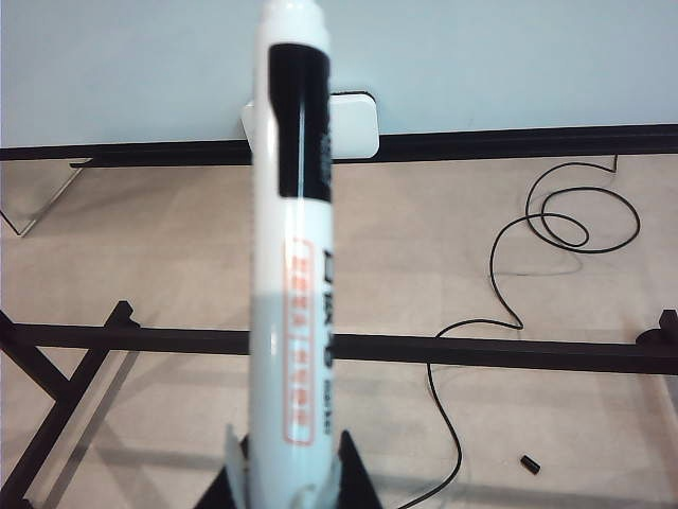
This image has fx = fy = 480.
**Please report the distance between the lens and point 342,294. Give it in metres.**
Roughly 1.25 meters from the viewpoint.

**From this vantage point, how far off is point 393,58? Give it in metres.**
About 0.42 meters.

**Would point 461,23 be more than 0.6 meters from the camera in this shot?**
No.

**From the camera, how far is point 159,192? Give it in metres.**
The camera is 1.75 meters from point 159,192.

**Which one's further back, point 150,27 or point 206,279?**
Point 206,279 is the farther one.

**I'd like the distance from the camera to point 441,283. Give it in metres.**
Around 1.22 meters.

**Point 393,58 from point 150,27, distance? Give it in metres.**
About 0.22 meters apart.

